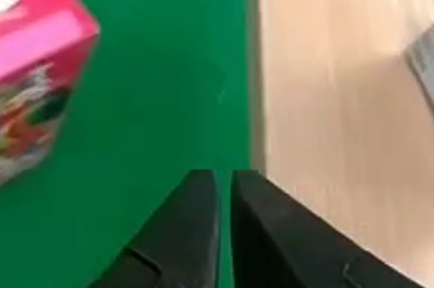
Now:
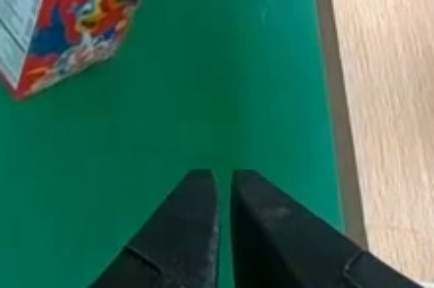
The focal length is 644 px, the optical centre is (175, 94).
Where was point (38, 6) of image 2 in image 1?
out of view
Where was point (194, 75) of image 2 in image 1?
[136, 178]
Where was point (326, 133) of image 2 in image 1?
hidden
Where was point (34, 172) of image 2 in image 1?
out of view
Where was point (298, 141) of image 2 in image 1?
hidden
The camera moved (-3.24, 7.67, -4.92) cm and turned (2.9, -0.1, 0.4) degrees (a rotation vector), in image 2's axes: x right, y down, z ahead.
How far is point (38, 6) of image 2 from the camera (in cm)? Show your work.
In image 1: out of view, so can't triangulate
Depth ≈ 28.6 cm
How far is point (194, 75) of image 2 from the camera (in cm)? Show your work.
In image 1: (136, 178)
Lens distortion: small
Corrected for the turn = (136, 178) rotated by (-2.9, 0.1, -0.4) degrees = (138, 212)
Shift in y = 212 - 75 = 137 px
Pixels from centre = 212 - 94 = 118 px
Depth = (focal length × move down - pixels from centre × move ahead) / shift = (644 × 7.67 - 118 × (-4.92)) / 137 = (4939.48 - (-580.56)) / 137 = 5520.04 / 137 = 40.3 cm
